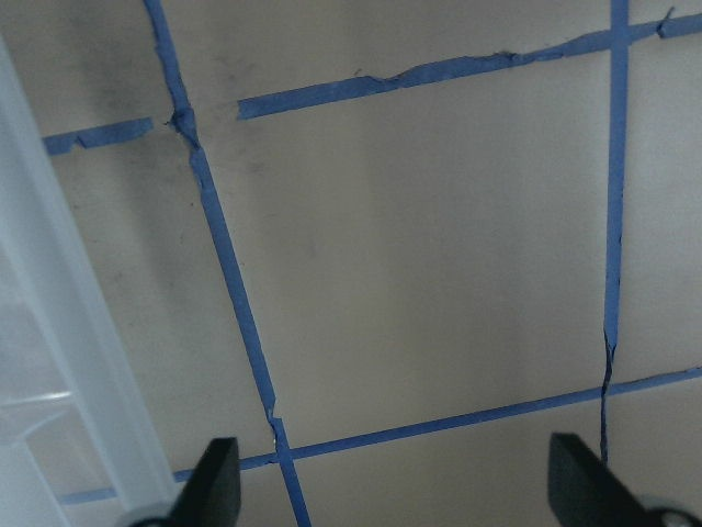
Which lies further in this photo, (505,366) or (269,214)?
(505,366)

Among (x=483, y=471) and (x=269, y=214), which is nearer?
(x=269, y=214)

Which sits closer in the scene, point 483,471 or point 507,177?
point 507,177

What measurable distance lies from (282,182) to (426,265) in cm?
10.2

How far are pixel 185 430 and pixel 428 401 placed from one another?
0.170 metres

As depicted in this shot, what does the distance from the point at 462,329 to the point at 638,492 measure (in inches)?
9.05

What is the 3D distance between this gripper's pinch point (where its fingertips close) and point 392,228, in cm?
16.7

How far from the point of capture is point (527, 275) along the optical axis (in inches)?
12.85

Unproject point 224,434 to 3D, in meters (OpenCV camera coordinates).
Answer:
(-0.093, 0.122, 0.354)

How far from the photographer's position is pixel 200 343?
325 mm

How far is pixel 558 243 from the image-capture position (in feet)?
1.048

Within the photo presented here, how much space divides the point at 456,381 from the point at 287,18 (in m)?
0.252

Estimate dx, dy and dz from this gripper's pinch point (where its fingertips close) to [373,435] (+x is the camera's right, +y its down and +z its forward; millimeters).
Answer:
(1, 67, 207)

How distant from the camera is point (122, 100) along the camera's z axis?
0.870ft

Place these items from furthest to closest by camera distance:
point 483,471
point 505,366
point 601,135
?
1. point 483,471
2. point 505,366
3. point 601,135

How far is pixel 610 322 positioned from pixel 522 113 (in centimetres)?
16.0

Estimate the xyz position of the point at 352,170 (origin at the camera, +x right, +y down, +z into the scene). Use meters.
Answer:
(-0.003, -0.051, 0.290)

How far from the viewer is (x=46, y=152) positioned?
27.2cm

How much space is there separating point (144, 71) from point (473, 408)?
30.0 centimetres

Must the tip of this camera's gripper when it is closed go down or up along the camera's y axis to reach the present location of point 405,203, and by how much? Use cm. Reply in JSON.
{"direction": "up", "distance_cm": 9.4}

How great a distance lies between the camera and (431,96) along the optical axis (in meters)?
0.278

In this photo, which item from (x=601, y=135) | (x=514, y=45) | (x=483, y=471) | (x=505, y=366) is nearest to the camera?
(x=514, y=45)

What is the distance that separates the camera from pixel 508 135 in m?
0.290

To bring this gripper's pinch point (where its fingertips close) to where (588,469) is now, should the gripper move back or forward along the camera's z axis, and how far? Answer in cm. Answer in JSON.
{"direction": "back", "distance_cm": 3.7}

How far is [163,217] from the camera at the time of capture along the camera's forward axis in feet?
0.956

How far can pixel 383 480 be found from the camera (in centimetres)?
38.4

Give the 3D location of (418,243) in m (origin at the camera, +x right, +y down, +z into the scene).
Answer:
(0.037, -0.010, 0.311)
